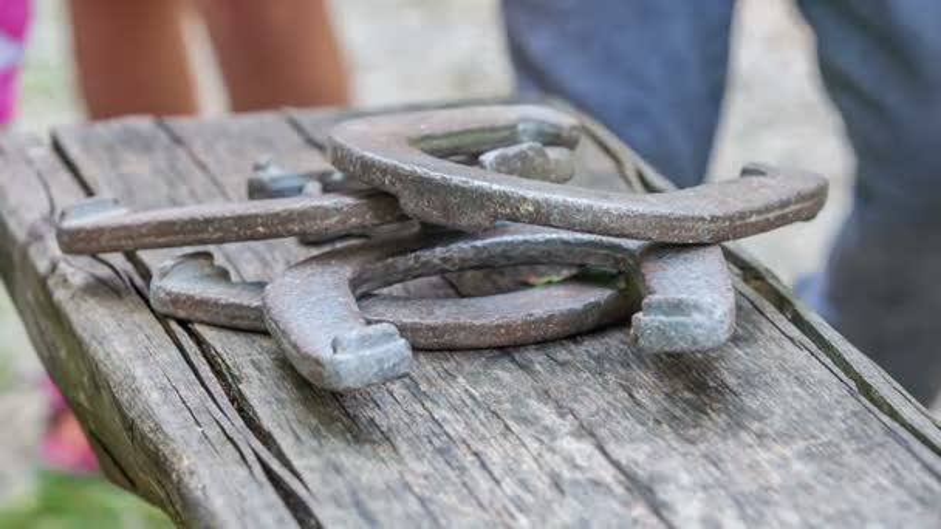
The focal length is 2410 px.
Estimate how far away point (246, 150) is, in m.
1.158
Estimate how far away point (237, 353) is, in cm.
91.4
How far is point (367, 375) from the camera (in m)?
0.830
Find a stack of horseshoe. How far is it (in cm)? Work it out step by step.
Position in the image: (454, 229)
Opposite edges: (64, 248), (825, 198)
Span in the image = sqrt((825 - 64)^2 + (248 - 198)^2) = 763 px
Real span ≈ 29.0 cm
Depth = focal length * real span / span in the image = 2410 * 29.0 / 763 = 91.6 cm
